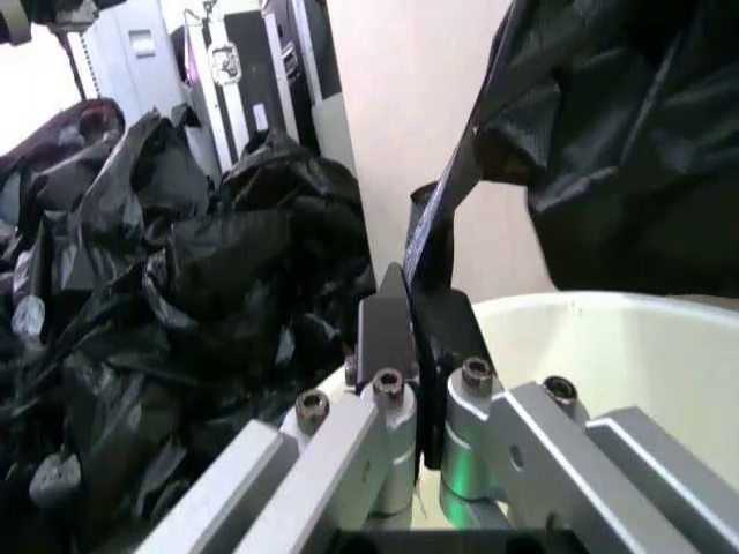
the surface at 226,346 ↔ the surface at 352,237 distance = 29 centimeters.
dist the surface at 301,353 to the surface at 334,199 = 23 centimeters.
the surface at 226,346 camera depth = 66 centimeters.
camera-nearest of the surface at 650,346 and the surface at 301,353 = The surface at 650,346.
